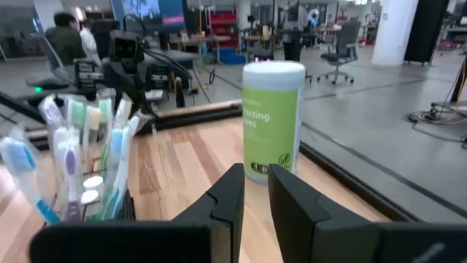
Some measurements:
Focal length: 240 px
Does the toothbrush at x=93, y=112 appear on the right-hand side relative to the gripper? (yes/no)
No
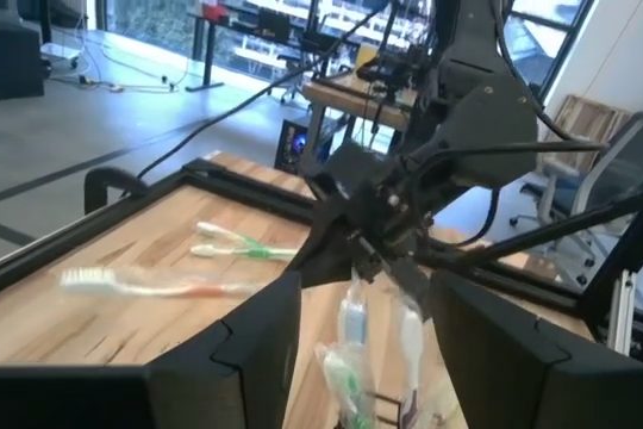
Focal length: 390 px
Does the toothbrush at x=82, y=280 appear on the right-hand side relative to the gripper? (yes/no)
No
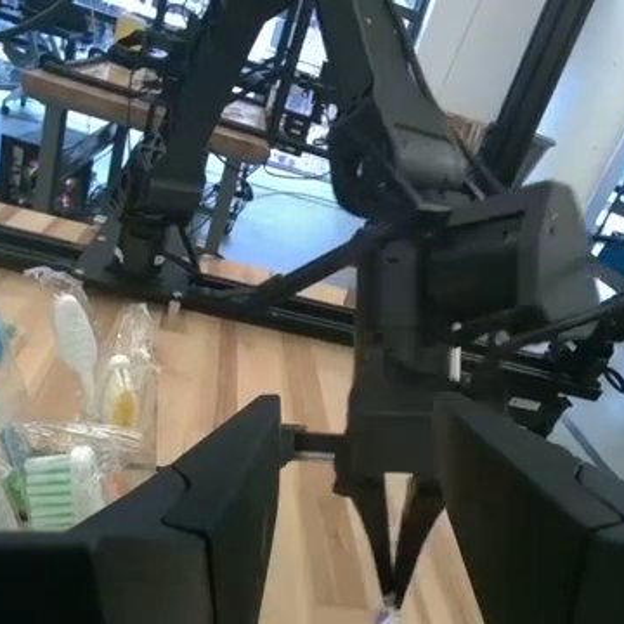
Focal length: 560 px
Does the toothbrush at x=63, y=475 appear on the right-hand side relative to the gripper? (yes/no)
No
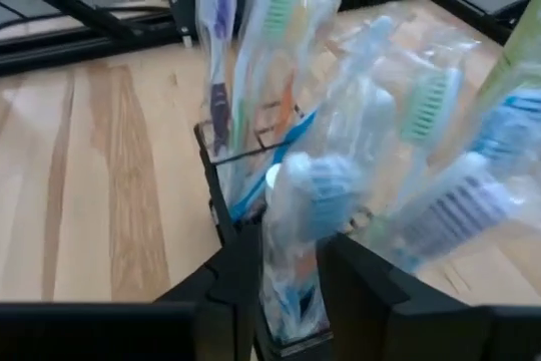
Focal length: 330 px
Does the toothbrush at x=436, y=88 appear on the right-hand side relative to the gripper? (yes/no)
Yes
